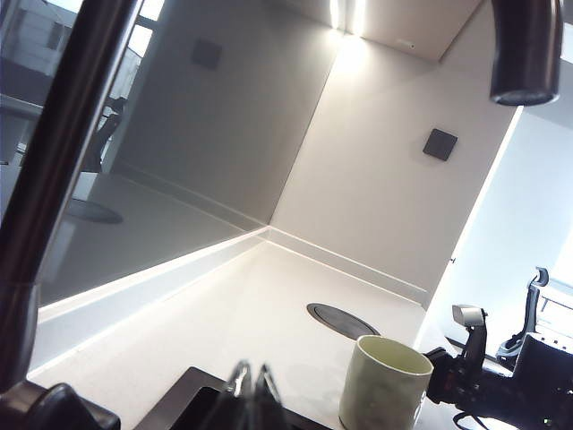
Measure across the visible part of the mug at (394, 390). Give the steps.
True span ≈ 8.5 cm
Edges: (346, 377), (422, 399)
Apparent span = √((422 - 346)² + (399 - 377)²) = 79 px
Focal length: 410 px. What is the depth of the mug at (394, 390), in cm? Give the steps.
Distance from the camera = focal length · true span / apparent span = 410 · 8.5 / 79 = 44.1 cm
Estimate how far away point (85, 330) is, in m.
0.424
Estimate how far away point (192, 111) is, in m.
0.540
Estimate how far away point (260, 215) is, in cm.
120.0
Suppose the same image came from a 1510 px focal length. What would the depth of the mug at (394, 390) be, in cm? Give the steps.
Distance from the camera = focal length · true span / apparent span = 1510 · 8.5 / 79 = 162.5 cm
